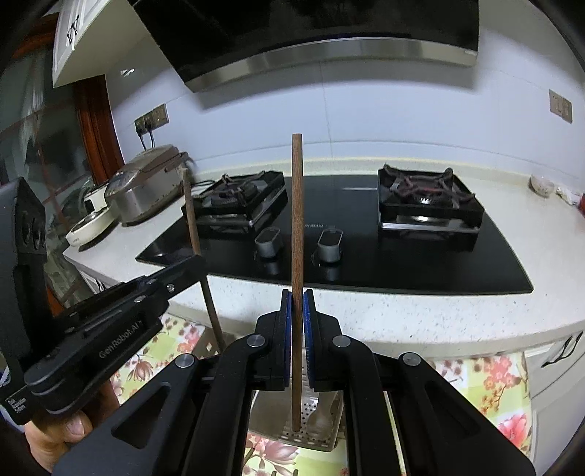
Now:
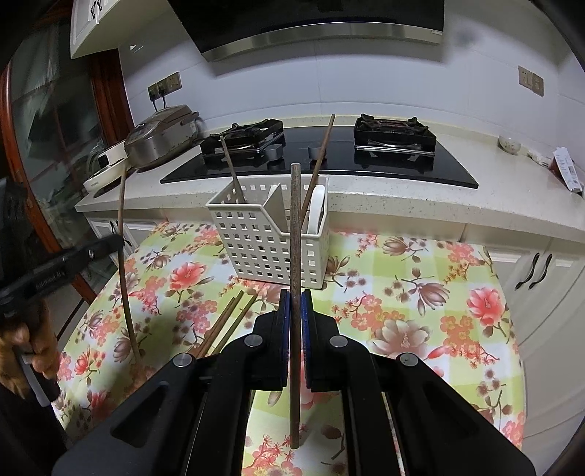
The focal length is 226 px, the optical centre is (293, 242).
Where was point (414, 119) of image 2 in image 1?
[449, 171]
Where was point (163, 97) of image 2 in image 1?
[150, 133]
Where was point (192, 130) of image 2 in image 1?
[179, 177]
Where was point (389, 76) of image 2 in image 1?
[413, 108]
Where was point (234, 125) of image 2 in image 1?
[225, 176]
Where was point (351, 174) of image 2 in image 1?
[380, 290]
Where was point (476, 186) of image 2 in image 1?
[531, 289]
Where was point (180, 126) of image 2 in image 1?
[164, 173]
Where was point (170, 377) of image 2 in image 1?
on the gripper
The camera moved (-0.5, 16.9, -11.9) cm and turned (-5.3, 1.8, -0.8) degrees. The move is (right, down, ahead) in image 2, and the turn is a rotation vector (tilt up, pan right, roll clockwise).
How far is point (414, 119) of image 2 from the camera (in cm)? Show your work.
In image 1: (449, 171)
Lens distortion: too large to triangulate
Estimated depth ≈ 53.6 cm
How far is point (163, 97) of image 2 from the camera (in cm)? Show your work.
In image 1: (150, 133)
Lens distortion: too large to triangulate
Estimated depth ≈ 87.3 cm
